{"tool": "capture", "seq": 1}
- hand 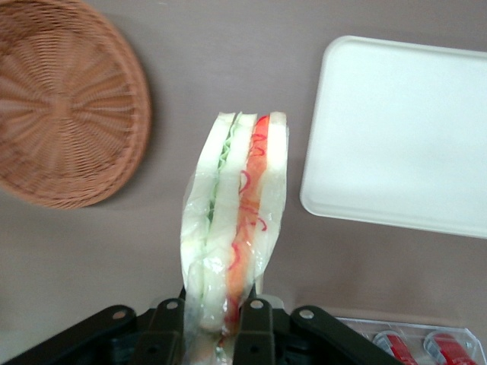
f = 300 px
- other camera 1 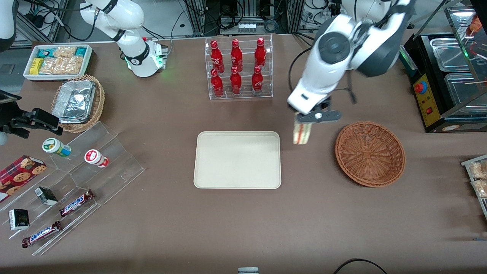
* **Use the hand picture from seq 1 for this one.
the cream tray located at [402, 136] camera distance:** 44.1 cm.
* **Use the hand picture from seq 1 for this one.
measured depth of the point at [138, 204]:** 48.6 cm.
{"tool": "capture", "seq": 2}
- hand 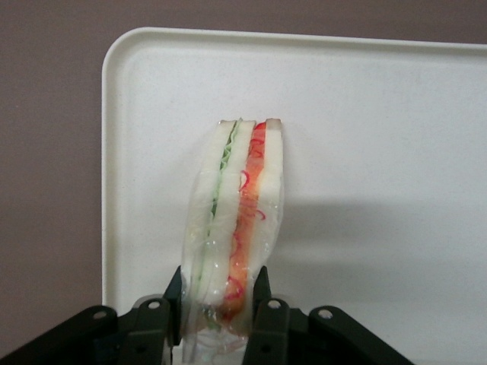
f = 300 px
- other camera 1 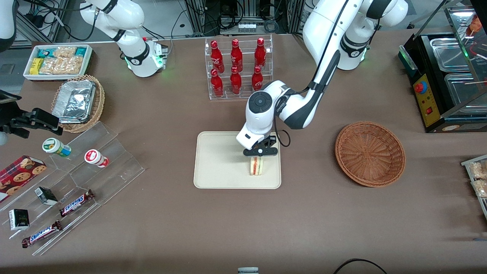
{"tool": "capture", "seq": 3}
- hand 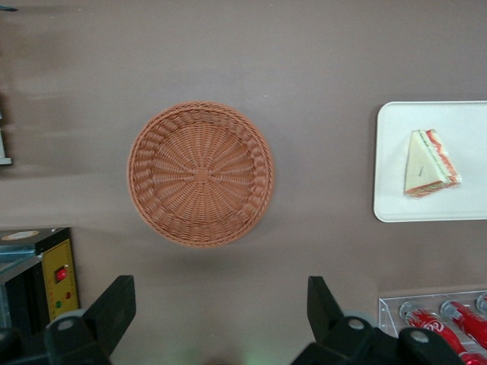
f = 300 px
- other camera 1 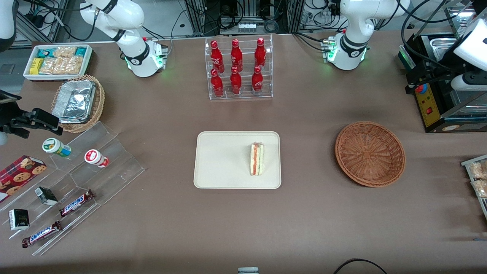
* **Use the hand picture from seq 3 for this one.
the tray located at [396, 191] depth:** 66.1 cm.
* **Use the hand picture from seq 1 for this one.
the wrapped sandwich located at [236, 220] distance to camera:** 14.0 cm.
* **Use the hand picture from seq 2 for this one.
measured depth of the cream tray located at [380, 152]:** 22.6 cm.
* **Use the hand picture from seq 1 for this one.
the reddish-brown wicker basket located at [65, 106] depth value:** 44.2 cm.
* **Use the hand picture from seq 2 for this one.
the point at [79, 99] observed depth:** 22.4 cm.
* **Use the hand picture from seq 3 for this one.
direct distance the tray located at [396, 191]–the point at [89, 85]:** 69.7 cm.
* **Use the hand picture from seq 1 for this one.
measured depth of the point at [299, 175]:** 46.4 cm.
